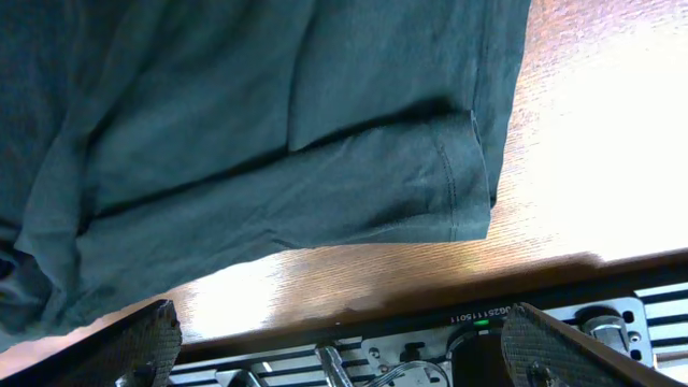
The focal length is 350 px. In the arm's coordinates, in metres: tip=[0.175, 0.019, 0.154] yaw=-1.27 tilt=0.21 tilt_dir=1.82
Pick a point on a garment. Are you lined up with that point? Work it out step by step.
Garment: pixel (234, 130)
Where the gripper would land: (391, 150)
Gap right in the picture ≈ -0.117 m
Gap up in the picture ≈ 0.007 m
Picture right, in the arm's axes = (cos(yaw), sin(yaw)) = (cos(-1.27), sin(-1.27)) = (0.296, -0.955)
Picture up, in the arm's axes = (-sin(yaw), cos(yaw)) = (0.955, 0.296)
Move = gap right × picture right + gap up × picture up = -0.117 × (0.296, -0.955) + 0.007 × (0.955, 0.296) = (-0.028, 0.114) m
Goal = tip + move = (0.175, 0.019) + (-0.028, 0.114) = (0.147, 0.133) m
Length of the move = √((-0.028)² + 0.114²) = 0.117 m
Lined up (within 0.02 m)? 0.117 ≥ 0.02, so no
